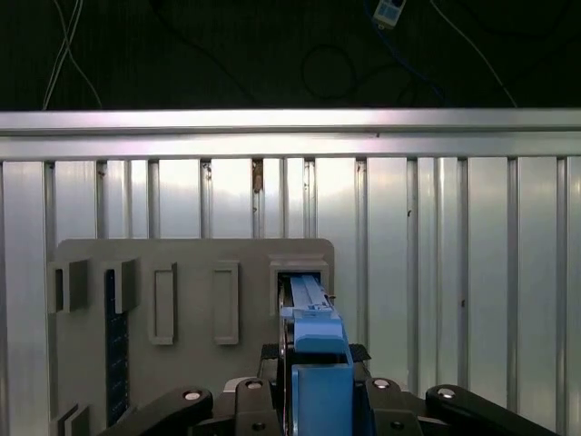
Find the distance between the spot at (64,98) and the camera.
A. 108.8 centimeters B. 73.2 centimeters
A
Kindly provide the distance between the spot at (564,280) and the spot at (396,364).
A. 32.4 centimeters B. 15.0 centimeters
B
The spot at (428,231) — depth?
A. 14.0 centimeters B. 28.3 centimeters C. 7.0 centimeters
B
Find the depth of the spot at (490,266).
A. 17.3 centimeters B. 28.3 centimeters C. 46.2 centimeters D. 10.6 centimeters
B
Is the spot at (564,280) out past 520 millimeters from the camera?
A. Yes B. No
B
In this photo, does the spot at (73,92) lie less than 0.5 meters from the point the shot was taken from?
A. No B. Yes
A
